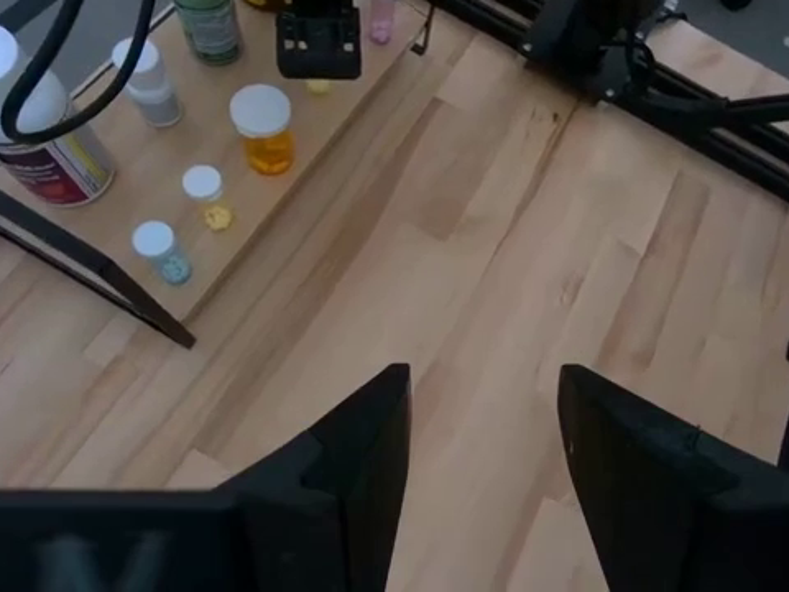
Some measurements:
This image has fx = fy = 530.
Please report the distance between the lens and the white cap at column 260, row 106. The camera is 0.409 m from the white cap at column 260, row 106.
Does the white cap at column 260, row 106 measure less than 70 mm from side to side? yes
